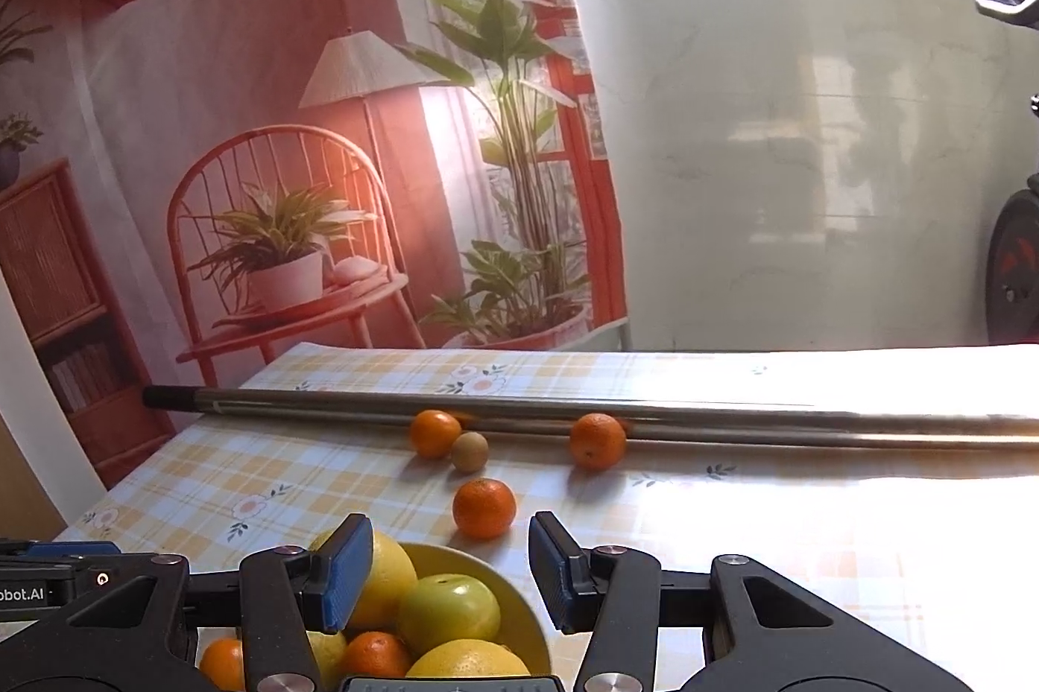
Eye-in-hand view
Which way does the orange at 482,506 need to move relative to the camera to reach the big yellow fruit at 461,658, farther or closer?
closer
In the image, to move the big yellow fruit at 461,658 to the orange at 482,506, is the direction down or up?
up
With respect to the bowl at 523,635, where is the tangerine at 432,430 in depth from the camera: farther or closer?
farther
